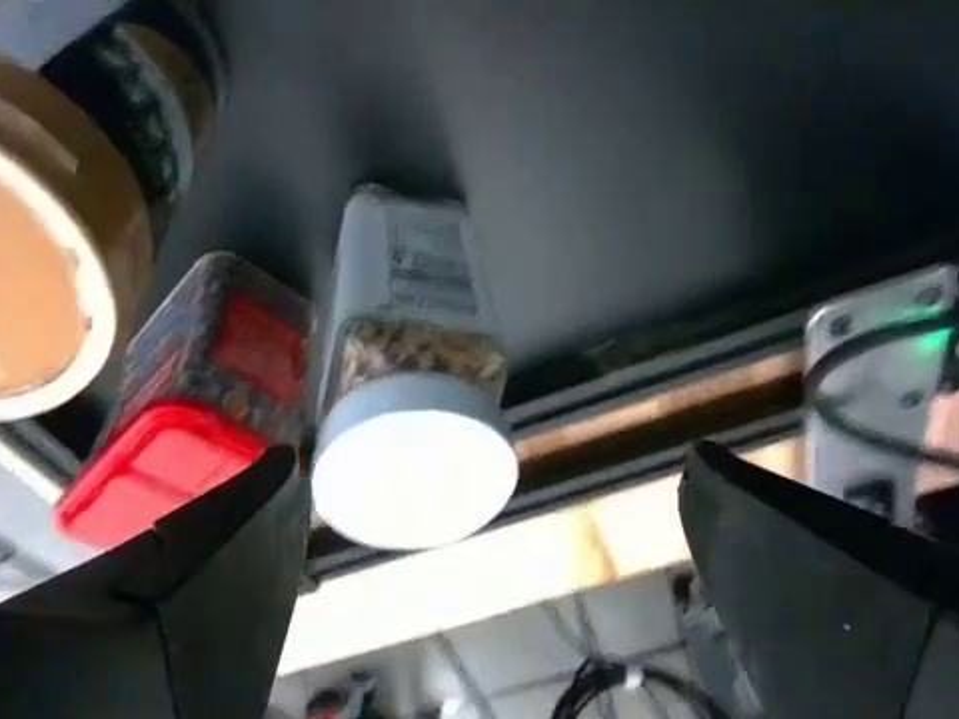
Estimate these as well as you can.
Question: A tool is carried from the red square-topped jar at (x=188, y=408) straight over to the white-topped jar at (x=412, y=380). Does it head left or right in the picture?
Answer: Right.

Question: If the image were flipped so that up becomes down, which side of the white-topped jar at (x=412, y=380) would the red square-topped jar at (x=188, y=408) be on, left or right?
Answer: Left.

